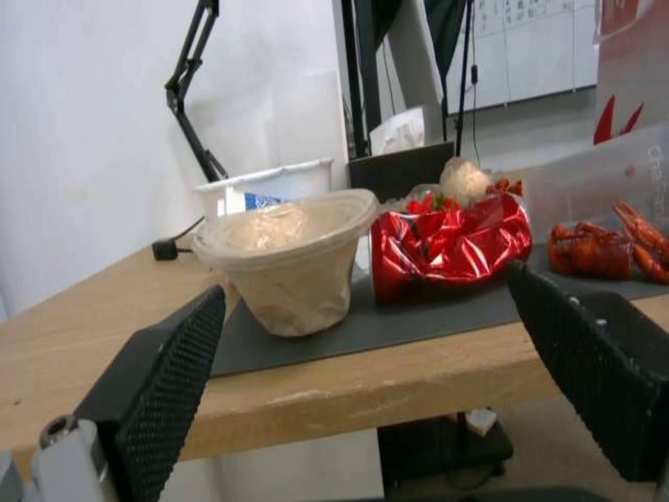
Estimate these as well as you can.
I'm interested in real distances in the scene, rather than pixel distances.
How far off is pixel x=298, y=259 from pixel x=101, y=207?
84.4 centimeters
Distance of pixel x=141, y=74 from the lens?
76.5 centimeters
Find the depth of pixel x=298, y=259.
18.9 centimeters
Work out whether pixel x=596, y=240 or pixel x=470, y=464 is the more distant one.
Pixel x=470, y=464
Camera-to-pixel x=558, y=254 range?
27.2 centimeters
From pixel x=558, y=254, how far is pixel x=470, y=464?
93.8 centimeters
